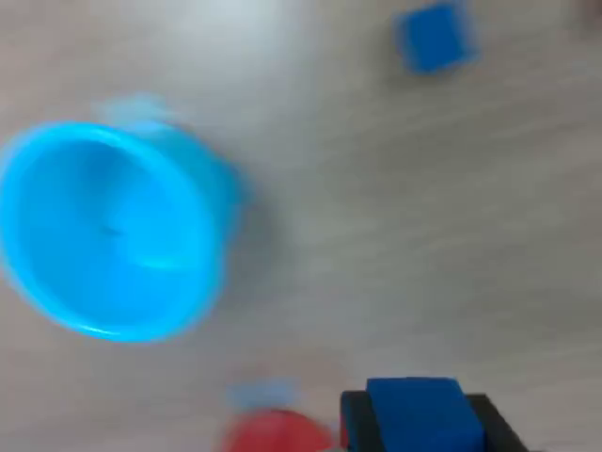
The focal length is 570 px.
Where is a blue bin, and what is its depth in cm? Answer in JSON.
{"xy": [119, 218], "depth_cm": 32.0}
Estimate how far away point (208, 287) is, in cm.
25.4
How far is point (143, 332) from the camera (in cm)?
26.4
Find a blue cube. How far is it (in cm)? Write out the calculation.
Position in the image: (425, 414)
Edge pixels: (374, 414), (475, 414)
Apparent size = 475 − 374 = 101 px
Actual size ≈ 2.4 cm
Depth = focal length × actual size / apparent size = 570 × 2.4 / 101 = 13.5 cm
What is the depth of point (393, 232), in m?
0.31
